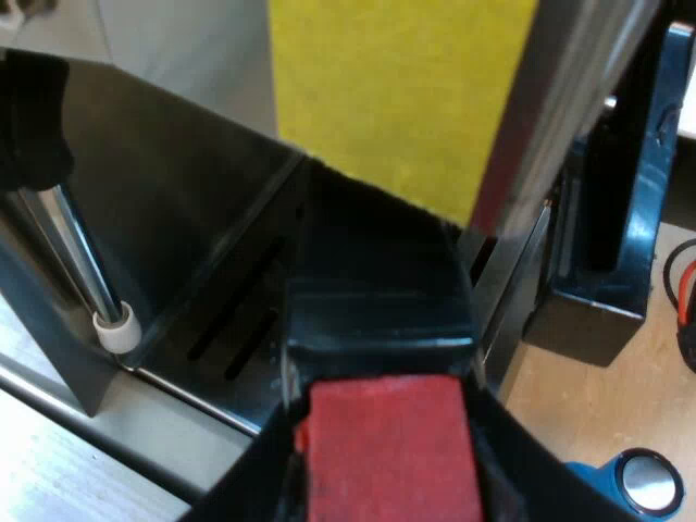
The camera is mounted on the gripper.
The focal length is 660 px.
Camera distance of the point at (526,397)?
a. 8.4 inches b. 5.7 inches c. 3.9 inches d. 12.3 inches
d. 12.3 inches

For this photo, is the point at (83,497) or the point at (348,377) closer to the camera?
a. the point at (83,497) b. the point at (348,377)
b. the point at (348,377)

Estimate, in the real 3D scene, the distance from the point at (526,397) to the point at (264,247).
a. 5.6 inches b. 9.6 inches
a. 5.6 inches

